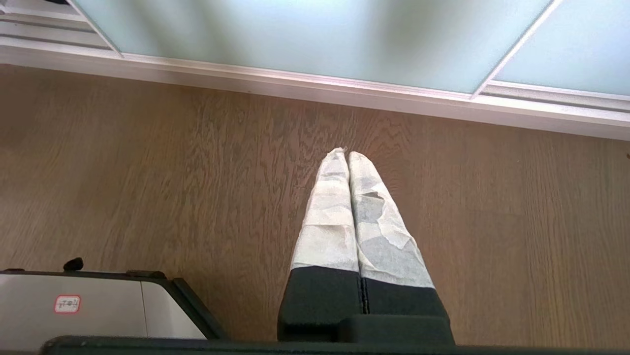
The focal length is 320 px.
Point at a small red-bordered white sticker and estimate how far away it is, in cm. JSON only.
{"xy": [69, 301], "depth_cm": 42.3}
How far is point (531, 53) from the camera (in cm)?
56.1
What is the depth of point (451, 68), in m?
0.63
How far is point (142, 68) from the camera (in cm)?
76.5
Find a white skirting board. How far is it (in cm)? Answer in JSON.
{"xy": [517, 112], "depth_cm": 72.5}
